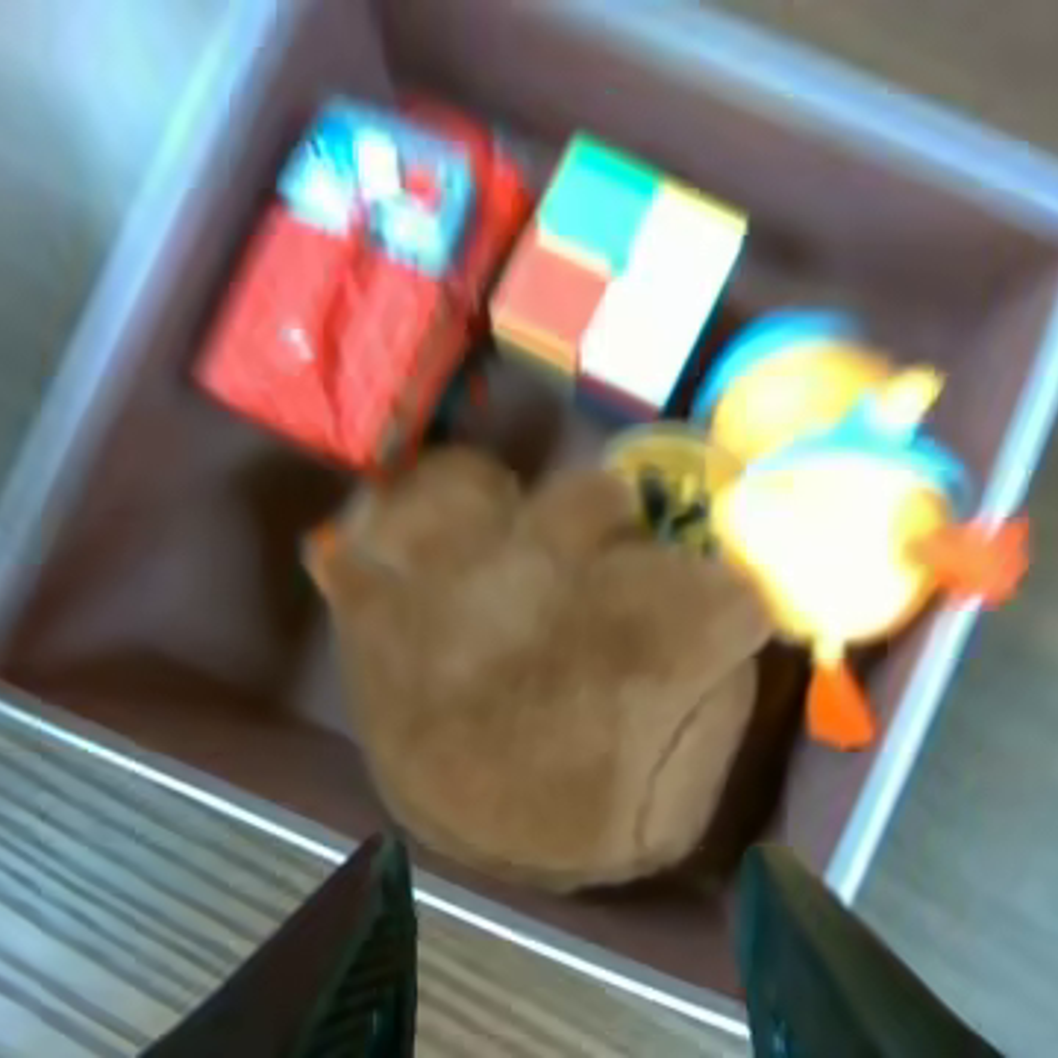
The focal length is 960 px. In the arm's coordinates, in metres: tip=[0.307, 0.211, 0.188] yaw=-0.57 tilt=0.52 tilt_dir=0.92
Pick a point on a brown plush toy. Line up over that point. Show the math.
Brown plush toy: pixel (551, 642)
Spot straight below the gripper: (574, 735)
Error right in the image ≈ -0.005 m
Error up in the image ≈ 0.019 m
Image right, in the arm's axes = (cos(yaw), sin(yaw)) = (cos(-0.57), sin(-0.57)) = (0.842, -0.540)
Image up, in the arm's axes = (-sin(yaw), cos(yaw)) = (0.540, 0.842)
Move = error right * image right + error up * image up = -0.005 * (0.842, -0.540) + 0.019 * (0.540, 0.842) = (0.006, 0.019) m
Goal = tip + move = (0.307, 0.211) + (0.006, 0.019) = (0.313, 0.230) m
Distance to move = sqrt(0.006^2 + 0.019^2) = 0.01992 m
Lined up to begin with (within 0.02 m)? 0.01992 < 0.02, so yes
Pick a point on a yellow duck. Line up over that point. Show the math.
Yellow duck: pixel (836, 512)
Spot straight below the gripper: (574, 735)
Error right in the image ≈ 0.057 m
Error up in the image ≈ 0.048 m
Image right, in the arm's axes = (cos(yaw), sin(yaw)) = (cos(-0.57), sin(-0.57)) = (0.842, -0.540)
Image up, in the arm's axes = (-sin(yaw), cos(yaw)) = (0.540, 0.842)
Move = error right * image right + error up * image up = 0.057 * (0.842, -0.540) + 0.048 * (0.540, 0.842) = (0.074, 0.010) m
Goal = tip + move = (0.307, 0.211) + (0.074, 0.010) = (0.381, 0.221) m
Distance to move = sqrt(0.074^2 + 0.010^2) = 0.075 m
Lined up to begin with (within 0.02 m)? 0.075 >= 0.02, so no
